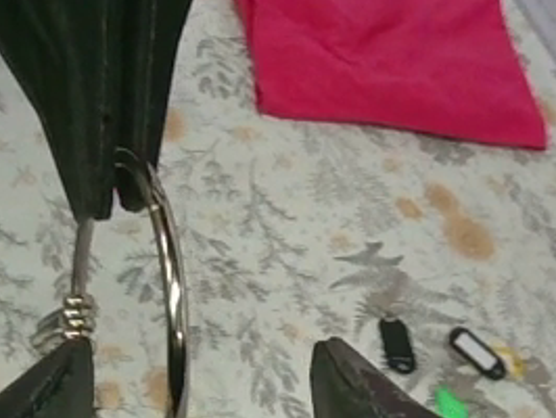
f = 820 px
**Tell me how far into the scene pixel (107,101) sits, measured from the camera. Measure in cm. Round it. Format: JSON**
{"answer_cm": 17}

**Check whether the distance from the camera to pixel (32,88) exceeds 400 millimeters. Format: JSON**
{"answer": false}

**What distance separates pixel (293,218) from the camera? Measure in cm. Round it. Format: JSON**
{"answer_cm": 61}

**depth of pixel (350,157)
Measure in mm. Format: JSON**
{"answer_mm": 679}

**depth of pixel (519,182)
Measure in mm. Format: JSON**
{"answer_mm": 744}

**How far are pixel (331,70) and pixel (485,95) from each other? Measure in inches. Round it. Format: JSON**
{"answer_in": 6}

